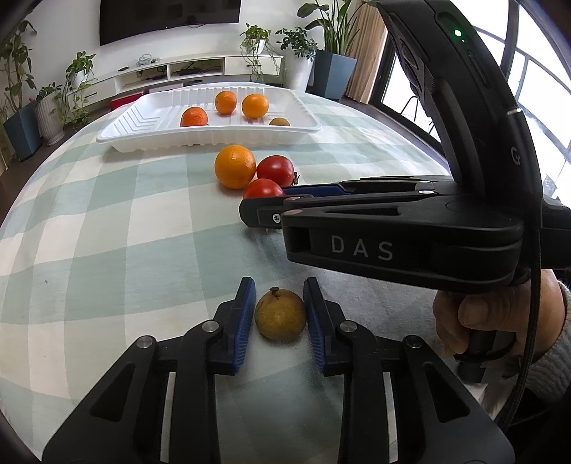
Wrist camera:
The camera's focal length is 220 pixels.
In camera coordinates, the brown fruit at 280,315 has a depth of 3.8in.
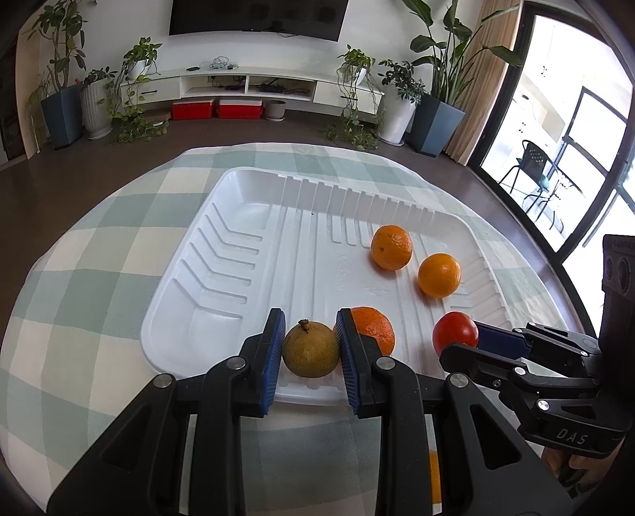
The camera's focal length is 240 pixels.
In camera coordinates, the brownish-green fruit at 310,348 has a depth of 3.9in.
